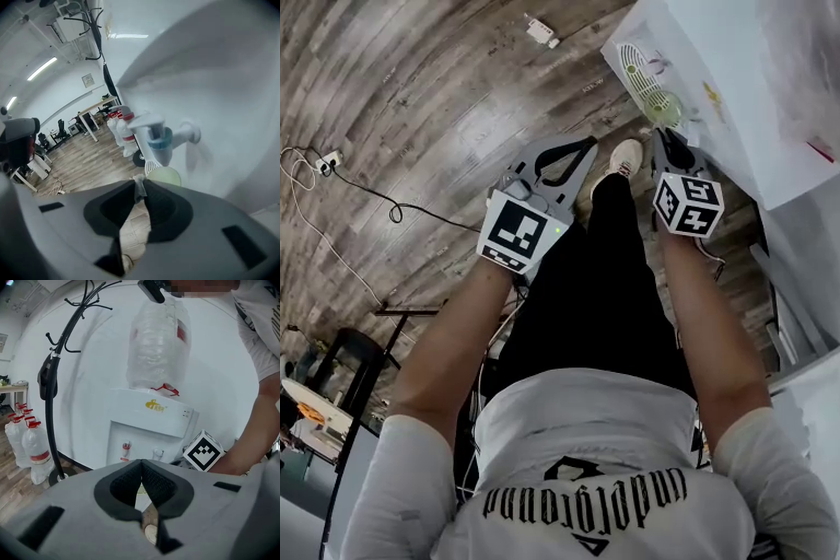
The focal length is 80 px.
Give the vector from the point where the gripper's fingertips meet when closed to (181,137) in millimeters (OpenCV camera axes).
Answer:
(58, -55, -14)

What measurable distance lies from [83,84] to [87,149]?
3.517 meters

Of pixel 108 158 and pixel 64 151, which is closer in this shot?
pixel 108 158

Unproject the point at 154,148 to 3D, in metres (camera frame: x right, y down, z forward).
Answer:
(0.014, 0.008, 0.079)

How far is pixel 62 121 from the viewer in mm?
2909

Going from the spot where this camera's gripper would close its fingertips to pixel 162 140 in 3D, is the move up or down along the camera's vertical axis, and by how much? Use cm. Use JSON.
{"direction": "up", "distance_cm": 5.2}

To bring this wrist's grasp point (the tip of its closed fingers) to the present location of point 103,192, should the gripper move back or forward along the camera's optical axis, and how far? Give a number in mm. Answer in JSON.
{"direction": "back", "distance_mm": 43}

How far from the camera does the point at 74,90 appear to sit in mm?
2989

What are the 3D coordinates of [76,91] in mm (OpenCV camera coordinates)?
(-3032, -2329, 3049)

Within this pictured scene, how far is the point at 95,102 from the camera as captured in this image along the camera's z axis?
3681mm

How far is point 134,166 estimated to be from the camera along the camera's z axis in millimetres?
1022

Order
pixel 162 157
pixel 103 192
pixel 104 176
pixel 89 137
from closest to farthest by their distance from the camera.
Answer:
pixel 103 192
pixel 162 157
pixel 104 176
pixel 89 137

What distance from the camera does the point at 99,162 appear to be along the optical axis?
4.153 ft

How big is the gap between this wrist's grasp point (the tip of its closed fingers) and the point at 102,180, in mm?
1093

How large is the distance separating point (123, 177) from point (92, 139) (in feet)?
5.730

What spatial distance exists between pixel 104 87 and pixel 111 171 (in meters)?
4.235

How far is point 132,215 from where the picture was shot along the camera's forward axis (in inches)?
22.87

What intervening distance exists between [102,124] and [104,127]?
51.3cm

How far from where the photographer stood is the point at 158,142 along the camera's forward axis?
0.076 meters

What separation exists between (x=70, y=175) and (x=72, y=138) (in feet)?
8.560

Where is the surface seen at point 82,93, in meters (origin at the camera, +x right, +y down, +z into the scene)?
(-2.784, -2.257, 3.238)

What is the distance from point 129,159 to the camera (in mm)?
1148

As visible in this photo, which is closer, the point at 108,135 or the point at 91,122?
the point at 108,135

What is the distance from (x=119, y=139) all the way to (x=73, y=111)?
383.0 cm

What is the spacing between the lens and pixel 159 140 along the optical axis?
0.076 metres

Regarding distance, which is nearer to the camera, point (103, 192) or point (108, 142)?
point (103, 192)

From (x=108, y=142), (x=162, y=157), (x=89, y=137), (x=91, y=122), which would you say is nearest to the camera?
(x=162, y=157)
